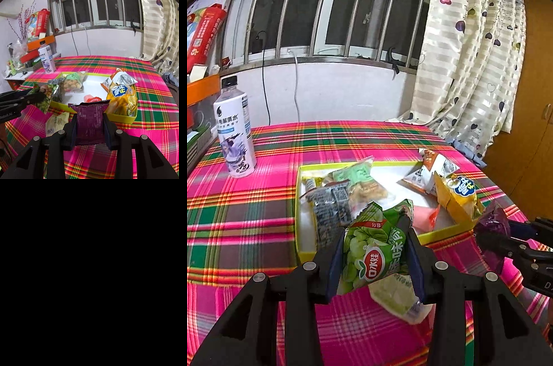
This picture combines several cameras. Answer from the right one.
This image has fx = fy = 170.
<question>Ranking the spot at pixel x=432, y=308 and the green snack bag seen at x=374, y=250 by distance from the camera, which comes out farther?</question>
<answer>spot at pixel x=432, y=308</answer>
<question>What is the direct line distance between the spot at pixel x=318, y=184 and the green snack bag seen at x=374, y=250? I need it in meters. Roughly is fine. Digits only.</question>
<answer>0.17</answer>
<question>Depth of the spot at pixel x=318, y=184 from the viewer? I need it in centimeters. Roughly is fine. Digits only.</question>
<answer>24</answer>
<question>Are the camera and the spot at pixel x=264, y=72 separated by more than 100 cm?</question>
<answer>no</answer>
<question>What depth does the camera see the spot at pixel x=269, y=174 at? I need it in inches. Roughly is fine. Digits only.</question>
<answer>11</answer>
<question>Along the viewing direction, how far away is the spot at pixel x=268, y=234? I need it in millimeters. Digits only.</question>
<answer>192</answer>
